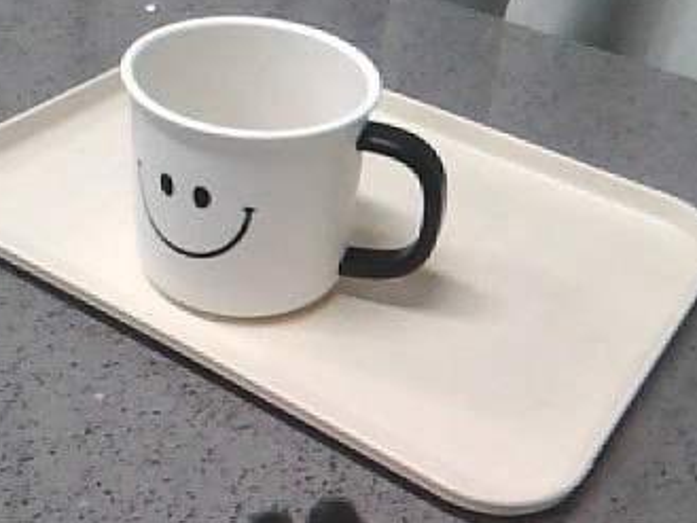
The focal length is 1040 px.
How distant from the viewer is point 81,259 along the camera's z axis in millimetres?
424

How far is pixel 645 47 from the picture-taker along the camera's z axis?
66.0 cm

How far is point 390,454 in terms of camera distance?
1.113 feet

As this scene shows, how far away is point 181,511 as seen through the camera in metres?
0.329

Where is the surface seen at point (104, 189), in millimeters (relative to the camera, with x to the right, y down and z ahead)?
(-110, -33, 468)

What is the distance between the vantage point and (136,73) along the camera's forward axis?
38.0 centimetres

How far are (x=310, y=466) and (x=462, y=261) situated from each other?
0.449 feet

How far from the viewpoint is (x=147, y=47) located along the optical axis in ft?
1.277

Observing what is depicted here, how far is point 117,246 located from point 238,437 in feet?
0.385

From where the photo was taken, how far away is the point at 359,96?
394 millimetres

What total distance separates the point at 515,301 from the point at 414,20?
0.282m

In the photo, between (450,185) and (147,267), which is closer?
(147,267)

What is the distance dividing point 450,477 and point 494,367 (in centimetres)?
6.2

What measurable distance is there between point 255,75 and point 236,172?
0.083m

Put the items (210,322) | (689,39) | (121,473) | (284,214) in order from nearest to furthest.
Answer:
(121,473) < (284,214) < (210,322) < (689,39)

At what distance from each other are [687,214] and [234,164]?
22.9cm

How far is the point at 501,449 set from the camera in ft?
1.188

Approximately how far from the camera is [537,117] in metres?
0.569

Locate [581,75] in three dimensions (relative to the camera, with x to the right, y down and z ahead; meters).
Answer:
(0.134, -0.107, 0.617)

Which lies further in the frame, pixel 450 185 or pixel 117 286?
pixel 450 185

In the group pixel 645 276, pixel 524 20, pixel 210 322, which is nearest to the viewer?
pixel 210 322

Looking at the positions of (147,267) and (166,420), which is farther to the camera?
(147,267)

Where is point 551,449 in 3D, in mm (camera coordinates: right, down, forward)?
(71, 66, 365)
